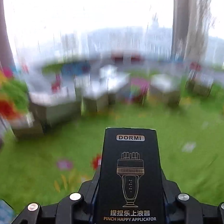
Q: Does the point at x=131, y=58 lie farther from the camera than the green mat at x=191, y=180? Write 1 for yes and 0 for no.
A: 1
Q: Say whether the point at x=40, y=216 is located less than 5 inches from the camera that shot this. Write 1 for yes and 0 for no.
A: 1
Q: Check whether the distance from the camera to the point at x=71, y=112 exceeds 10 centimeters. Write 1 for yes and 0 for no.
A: 1
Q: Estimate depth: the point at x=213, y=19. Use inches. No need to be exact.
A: 14
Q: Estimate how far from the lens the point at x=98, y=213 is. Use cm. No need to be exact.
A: 7
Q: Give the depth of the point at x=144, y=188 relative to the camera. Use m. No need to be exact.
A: 0.08
